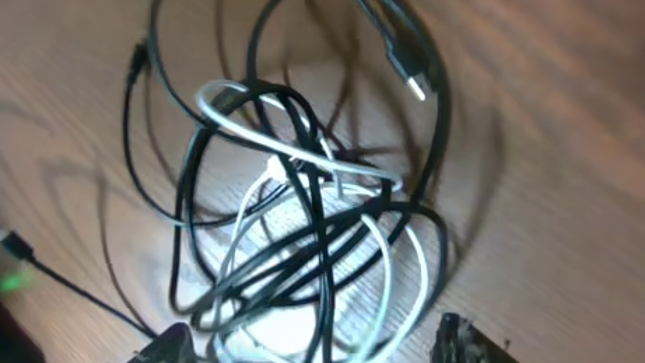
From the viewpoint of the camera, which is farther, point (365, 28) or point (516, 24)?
point (365, 28)

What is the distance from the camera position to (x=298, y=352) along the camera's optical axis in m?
0.29

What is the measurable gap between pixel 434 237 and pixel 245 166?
0.395 ft

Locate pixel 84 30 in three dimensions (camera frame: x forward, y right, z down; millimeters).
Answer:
(309, -164, -104)

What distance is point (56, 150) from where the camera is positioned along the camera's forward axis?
0.34 m

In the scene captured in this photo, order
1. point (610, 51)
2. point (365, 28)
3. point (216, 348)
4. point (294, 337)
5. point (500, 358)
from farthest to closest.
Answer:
1. point (216, 348)
2. point (294, 337)
3. point (365, 28)
4. point (610, 51)
5. point (500, 358)

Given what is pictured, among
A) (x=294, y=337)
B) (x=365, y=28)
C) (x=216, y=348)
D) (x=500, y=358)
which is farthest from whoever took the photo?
(x=216, y=348)

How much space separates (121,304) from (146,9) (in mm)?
215

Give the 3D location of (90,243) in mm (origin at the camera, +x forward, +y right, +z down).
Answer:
(340, -179, 48)

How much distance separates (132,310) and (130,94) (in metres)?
0.16

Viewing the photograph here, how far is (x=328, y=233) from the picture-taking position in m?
0.25

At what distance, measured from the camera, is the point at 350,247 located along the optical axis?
0.26 metres

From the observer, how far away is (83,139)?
12.82 inches

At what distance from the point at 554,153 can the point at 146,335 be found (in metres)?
0.30

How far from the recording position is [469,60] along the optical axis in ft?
0.75

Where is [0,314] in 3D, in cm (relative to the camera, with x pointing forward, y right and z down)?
(39.9, -29.7, 12.3)

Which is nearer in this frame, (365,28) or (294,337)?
(365,28)

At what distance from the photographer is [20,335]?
39.4cm

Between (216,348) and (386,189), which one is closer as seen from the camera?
(386,189)

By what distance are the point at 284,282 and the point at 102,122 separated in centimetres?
17.5

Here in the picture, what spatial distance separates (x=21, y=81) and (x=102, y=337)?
20.9 cm

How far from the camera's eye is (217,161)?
0.29 metres

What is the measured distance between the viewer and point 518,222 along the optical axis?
23.2cm
